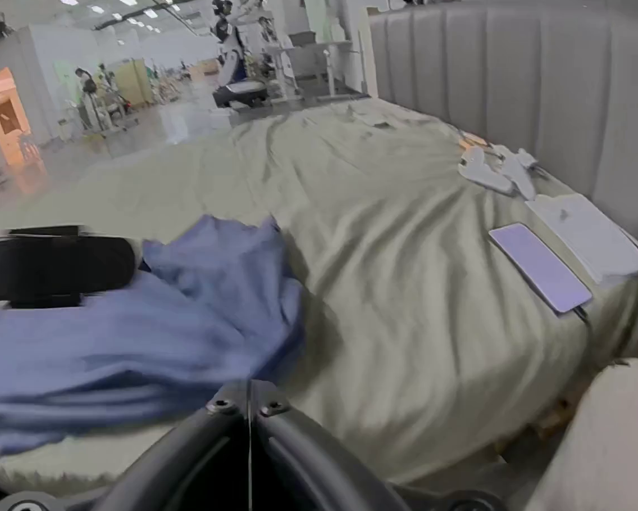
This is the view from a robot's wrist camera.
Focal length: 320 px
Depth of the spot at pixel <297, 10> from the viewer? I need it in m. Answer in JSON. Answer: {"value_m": 4.675}
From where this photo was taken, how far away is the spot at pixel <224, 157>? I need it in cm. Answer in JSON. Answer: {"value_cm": 81.4}
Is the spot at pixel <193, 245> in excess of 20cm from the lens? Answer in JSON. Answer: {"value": true}
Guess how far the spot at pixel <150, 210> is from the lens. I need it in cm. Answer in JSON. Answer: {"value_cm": 60.8}
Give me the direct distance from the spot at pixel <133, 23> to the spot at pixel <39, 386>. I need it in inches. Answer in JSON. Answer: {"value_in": 313.2}
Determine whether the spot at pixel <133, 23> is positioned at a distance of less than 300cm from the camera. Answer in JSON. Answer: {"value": false}
